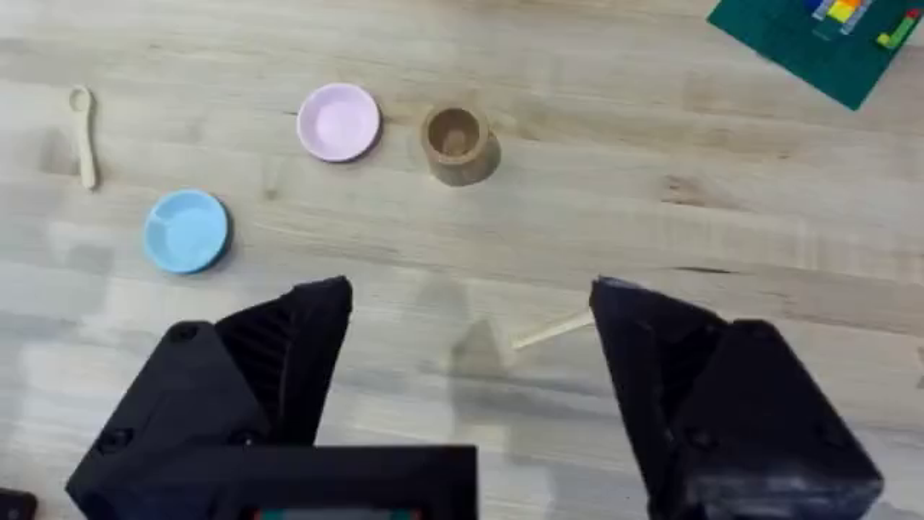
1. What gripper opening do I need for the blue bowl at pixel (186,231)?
approximately 7.9cm
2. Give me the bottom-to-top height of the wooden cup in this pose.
approximately 5.7cm
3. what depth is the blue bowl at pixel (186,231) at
approximately 49.7cm
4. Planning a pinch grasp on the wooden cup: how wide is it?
approximately 5.7cm
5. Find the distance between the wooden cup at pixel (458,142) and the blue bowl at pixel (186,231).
approximately 26.9cm
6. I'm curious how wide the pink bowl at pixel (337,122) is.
approximately 7.9cm
